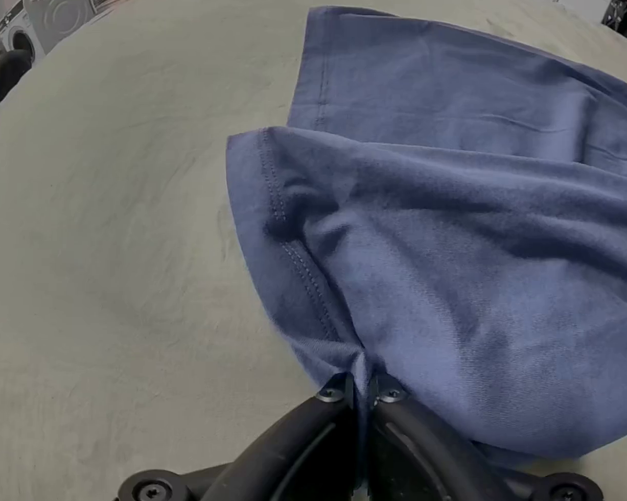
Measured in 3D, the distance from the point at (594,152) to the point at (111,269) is 31 cm.
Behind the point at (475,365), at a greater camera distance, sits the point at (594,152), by 4 cm.
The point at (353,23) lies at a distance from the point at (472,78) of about 10 cm.
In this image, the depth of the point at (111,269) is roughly 12 cm.
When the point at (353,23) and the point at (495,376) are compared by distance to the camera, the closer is the point at (495,376).
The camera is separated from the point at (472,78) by 16 cm.
